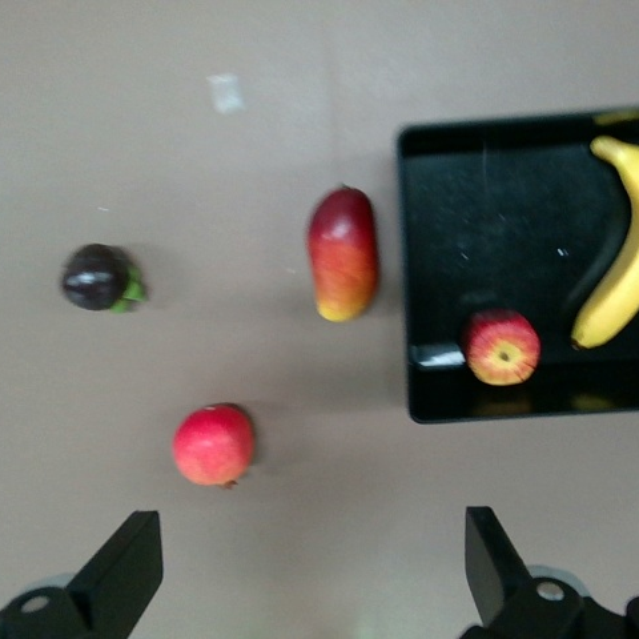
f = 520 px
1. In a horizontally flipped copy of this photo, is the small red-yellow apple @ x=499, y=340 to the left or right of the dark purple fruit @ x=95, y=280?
left
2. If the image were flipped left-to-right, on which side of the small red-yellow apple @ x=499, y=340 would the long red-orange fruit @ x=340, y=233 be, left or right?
right
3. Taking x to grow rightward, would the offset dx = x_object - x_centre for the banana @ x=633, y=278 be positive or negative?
positive
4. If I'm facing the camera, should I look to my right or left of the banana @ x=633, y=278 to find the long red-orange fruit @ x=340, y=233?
right
